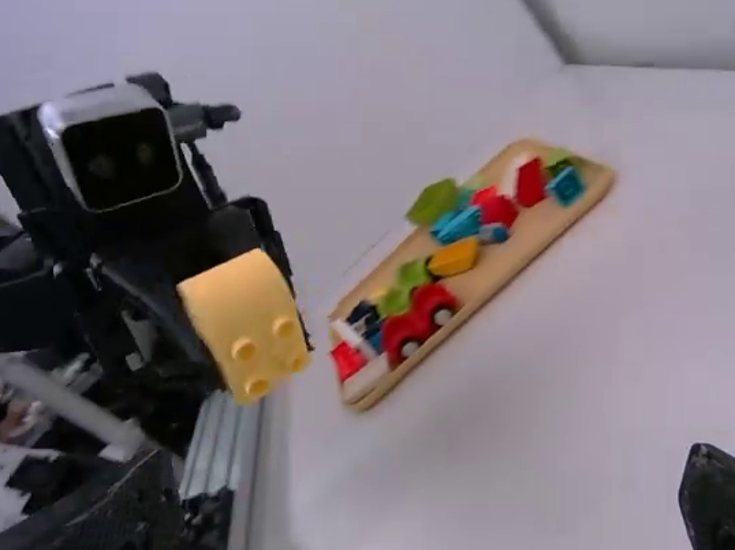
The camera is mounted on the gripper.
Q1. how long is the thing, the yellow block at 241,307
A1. 4.8 cm.

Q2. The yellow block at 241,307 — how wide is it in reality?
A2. 3.2 cm.

